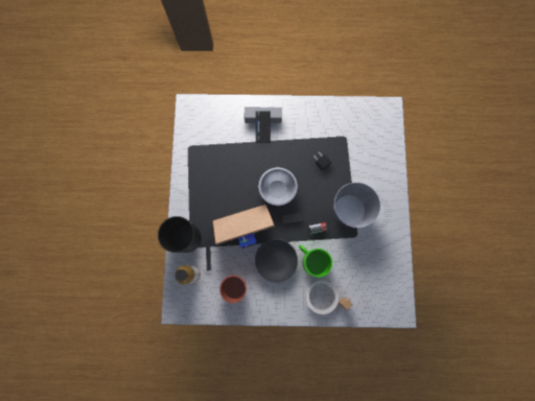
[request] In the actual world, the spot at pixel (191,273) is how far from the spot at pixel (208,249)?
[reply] 4.6 in
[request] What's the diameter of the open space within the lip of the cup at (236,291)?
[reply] 2.7 in
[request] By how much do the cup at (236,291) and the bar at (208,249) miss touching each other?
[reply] 2.0 in
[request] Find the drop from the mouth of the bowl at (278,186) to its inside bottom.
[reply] 1.9 in
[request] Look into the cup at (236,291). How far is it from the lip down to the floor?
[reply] 2.2 in
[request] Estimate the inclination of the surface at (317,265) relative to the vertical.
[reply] 90°
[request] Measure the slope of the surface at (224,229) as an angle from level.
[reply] 49°
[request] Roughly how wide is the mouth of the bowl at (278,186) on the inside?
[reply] 4.1 in
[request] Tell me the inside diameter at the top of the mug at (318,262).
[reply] 2.9 in
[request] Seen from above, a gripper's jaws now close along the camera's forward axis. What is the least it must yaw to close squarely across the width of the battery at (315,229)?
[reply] 11°
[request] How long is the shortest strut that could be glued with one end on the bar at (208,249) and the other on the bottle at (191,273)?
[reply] 0.8 in
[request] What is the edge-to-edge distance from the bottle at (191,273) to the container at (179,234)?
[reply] 1.4 in
